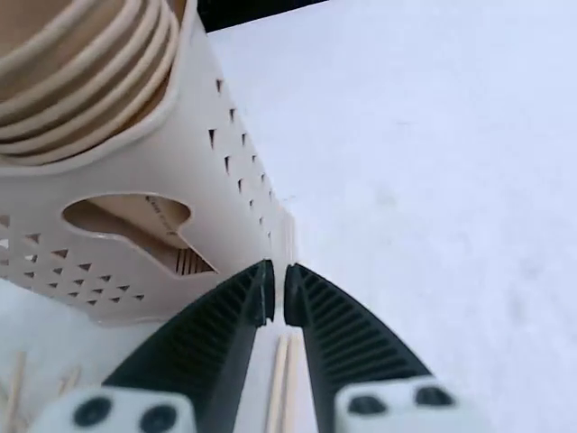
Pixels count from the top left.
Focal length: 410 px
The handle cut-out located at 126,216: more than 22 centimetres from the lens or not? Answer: no
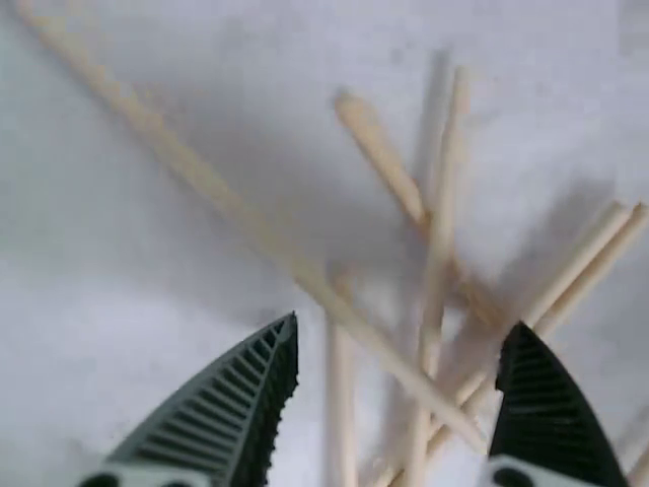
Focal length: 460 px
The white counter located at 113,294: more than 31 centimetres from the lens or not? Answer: no
